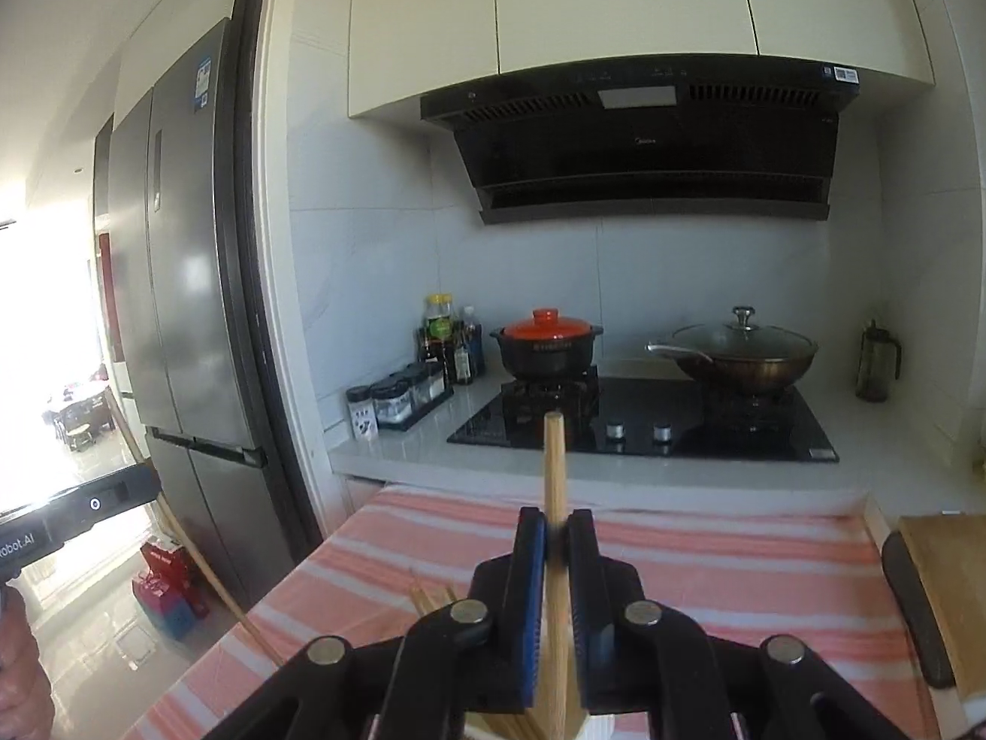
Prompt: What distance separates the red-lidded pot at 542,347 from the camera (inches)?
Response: 37.5 inches

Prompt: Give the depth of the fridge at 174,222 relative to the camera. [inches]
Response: 30.9 inches

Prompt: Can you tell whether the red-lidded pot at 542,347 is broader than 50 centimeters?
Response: no

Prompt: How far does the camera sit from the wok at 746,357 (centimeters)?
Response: 78.1 centimeters

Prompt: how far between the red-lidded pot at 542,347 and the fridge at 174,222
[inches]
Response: 38.4 inches

